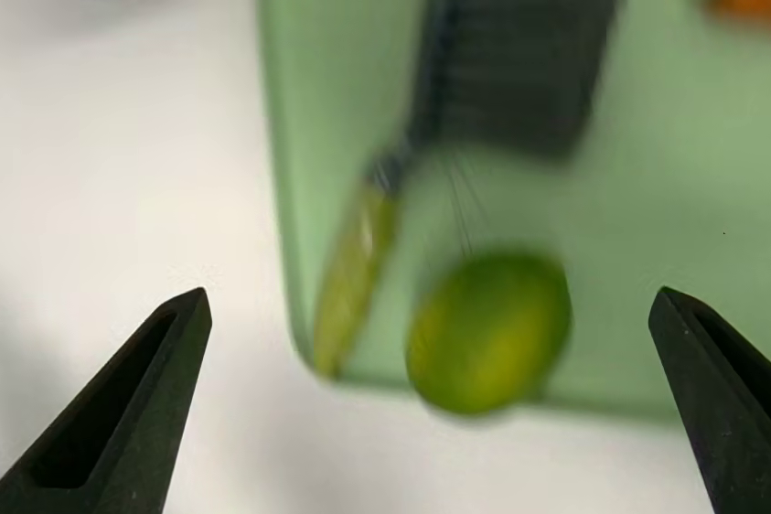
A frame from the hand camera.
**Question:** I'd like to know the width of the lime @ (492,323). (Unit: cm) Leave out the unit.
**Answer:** 6.0

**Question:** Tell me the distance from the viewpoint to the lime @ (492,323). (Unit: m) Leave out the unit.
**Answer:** 0.232

